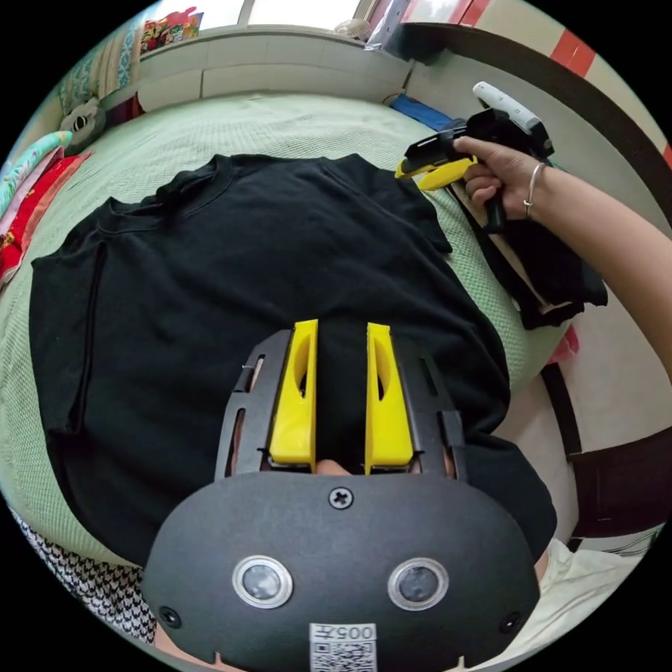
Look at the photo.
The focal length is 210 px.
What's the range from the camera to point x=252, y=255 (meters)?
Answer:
It's about 0.167 meters away.
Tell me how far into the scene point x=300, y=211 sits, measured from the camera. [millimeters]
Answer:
Close to 195 millimeters.
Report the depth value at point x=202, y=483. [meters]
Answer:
0.101 meters, roughly.
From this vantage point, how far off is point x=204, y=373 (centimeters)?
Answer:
The camera is 12.3 centimeters from point x=204, y=373.
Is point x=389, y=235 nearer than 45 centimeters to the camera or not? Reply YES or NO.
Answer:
YES
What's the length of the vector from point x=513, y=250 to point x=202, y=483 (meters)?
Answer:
Somewhere around 0.374 meters.
